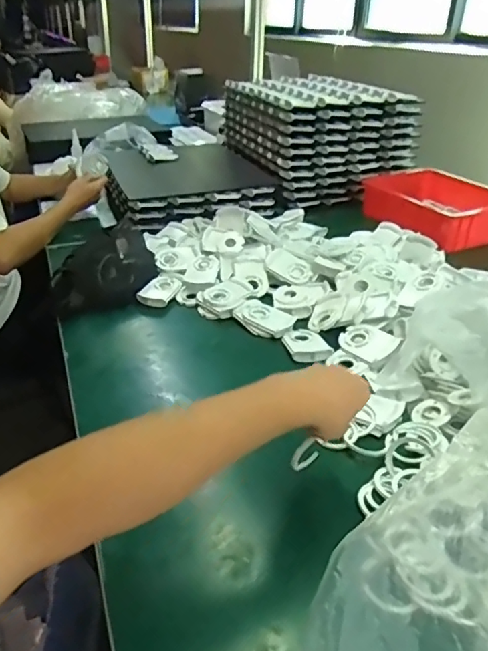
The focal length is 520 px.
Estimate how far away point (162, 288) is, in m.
0.908
